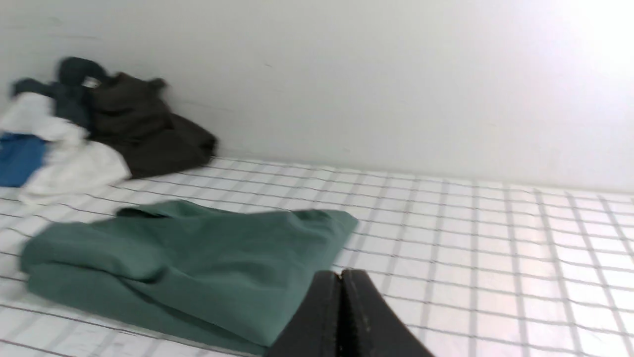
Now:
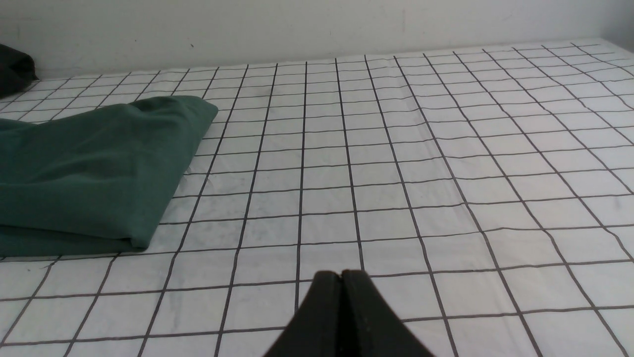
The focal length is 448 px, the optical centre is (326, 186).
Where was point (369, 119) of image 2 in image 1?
[500, 261]
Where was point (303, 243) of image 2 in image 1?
out of view
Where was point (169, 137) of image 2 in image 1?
[317, 251]
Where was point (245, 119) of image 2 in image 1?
[379, 234]
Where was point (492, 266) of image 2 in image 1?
out of view
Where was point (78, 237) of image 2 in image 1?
[232, 332]
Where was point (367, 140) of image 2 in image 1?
[496, 285]
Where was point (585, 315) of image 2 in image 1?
out of view
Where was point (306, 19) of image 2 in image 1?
[451, 142]
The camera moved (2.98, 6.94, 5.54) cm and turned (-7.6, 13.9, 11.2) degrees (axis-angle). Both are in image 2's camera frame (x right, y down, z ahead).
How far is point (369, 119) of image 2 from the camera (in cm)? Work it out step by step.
Same point in image 1: (500, 261)
Lens distortion: small
Without the rotation = (500, 261) rotated by (7.6, -13.9, -11.2) degrees = (388, 176)
Shift in y = 176 - 119 = 57 px
Pixels from centre = 176 - 186 = -10 px
Depth = (focal length * move down - pixels from centre * move ahead) / shift = (448 * 6.94 - (-10) * 5.54) / 57 = (3109.12 - (-55.4)) / 57 = 3164.52 / 57 = 55.5 cm
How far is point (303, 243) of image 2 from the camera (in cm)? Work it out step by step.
Same point in image 1: out of view, so can't triangulate
Depth by eye: about 36.8 cm
